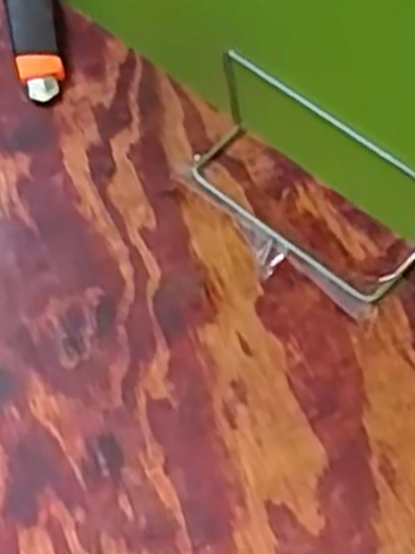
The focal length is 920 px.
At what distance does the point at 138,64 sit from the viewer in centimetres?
64.6

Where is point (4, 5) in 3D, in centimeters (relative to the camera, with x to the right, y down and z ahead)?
(-14.7, -19.8, 68.7)

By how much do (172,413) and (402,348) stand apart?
13.3 centimetres

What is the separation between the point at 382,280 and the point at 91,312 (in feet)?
0.56

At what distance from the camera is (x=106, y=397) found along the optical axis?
0.52m

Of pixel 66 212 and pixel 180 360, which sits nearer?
pixel 180 360

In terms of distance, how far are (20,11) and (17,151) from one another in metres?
0.12

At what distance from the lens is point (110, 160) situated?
0.60 meters

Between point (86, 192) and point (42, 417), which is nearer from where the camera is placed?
point (42, 417)

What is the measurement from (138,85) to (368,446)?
297 mm

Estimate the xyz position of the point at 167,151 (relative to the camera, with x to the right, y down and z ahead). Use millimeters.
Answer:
(-25, -79, 585)

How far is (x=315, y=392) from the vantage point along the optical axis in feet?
1.66

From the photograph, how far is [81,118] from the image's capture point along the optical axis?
0.63m

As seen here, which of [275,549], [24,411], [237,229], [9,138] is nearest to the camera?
[275,549]

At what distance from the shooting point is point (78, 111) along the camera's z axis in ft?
2.07

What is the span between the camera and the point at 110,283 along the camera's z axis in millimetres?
556

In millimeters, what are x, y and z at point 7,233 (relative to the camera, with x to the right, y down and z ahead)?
(-125, -27, 592)

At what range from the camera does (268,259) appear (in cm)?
54.7

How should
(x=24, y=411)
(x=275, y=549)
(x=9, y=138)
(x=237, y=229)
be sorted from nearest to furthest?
(x=275, y=549) < (x=24, y=411) < (x=237, y=229) < (x=9, y=138)

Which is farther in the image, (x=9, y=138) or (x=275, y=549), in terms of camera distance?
(x=9, y=138)

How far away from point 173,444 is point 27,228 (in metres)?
0.18

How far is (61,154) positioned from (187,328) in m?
0.16

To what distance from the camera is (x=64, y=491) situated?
0.49 meters
